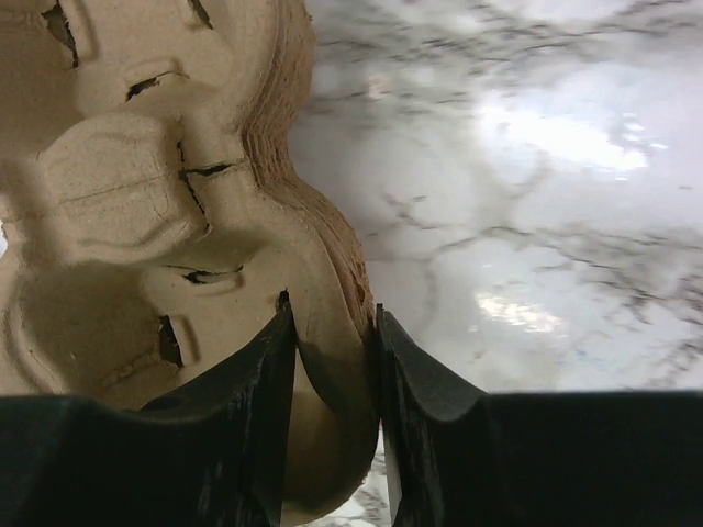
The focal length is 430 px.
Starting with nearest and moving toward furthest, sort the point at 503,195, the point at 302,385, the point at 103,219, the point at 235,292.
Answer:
1. the point at 103,219
2. the point at 302,385
3. the point at 235,292
4. the point at 503,195

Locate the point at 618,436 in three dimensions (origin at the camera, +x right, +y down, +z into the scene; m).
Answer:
(0.020, 0.013, 0.032)

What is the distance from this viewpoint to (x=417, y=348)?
0.108 metres

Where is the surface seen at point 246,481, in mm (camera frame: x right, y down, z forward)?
(-18, 36, 72)

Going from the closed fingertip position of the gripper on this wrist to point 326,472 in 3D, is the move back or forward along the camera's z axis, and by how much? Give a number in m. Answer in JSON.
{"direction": "back", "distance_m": 0.020}

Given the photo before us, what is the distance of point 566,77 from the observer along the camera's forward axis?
16.7 centimetres

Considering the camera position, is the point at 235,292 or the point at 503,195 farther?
the point at 503,195

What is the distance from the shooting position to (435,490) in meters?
0.055

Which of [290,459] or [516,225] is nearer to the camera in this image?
[290,459]

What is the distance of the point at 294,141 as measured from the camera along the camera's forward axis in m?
0.190

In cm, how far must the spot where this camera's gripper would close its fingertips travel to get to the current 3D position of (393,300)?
5.8

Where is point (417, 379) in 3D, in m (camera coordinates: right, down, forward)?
(0.013, 0.023, 0.088)

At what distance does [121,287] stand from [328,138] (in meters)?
0.101

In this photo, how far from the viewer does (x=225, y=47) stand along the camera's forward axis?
133 millimetres

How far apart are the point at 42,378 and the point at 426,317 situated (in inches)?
5.77

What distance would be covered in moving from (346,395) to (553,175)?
124 mm

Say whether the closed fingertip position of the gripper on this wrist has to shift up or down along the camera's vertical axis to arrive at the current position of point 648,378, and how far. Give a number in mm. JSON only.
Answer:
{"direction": "down", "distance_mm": 31}

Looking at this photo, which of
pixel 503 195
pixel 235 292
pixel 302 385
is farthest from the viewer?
pixel 503 195

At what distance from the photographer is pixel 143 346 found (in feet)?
0.500

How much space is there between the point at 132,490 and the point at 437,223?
0.163 m

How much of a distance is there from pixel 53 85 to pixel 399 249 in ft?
0.456

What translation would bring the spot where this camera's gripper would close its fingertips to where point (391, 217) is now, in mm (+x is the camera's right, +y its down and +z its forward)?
(23, -41, 43)

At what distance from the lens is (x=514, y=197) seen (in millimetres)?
181

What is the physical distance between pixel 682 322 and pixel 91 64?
24.8 centimetres

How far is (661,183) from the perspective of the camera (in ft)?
0.561

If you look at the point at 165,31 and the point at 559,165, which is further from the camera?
the point at 559,165

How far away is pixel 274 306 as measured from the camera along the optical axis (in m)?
0.156
